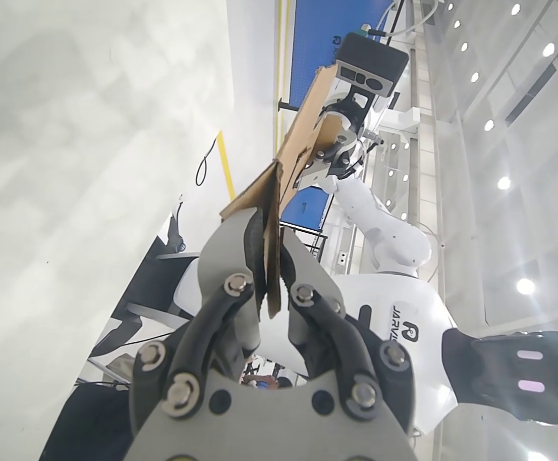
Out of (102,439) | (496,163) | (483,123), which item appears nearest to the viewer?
(102,439)

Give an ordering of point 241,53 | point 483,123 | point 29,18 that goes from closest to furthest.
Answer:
point 29,18
point 241,53
point 483,123

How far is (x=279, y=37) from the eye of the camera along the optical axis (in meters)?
2.612

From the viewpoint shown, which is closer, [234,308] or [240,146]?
[234,308]

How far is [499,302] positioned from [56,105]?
4.962 metres

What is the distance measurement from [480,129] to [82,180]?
5.987 m

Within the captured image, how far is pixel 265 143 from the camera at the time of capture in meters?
3.239

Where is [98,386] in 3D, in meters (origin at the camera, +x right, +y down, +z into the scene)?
(-0.482, 0.415, 0.600)

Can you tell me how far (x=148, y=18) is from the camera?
0.315m

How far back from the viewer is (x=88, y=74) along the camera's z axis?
0.850 feet

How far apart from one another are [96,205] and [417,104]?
6917 millimetres

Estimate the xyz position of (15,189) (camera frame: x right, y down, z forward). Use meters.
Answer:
(-0.261, -0.041, 0.218)

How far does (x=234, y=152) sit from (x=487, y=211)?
4322mm

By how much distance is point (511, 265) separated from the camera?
134.50 inches

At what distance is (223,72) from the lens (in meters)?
0.572

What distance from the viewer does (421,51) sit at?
220.53 inches

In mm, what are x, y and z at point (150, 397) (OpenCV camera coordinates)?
(-34, 44, 61)

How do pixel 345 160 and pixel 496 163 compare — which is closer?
pixel 345 160

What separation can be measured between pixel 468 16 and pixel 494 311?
19.379ft

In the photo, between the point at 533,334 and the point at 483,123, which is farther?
the point at 483,123

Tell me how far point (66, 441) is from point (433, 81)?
7579 millimetres

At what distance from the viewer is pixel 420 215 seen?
16.251 feet

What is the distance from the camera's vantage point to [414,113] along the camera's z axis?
533.0cm
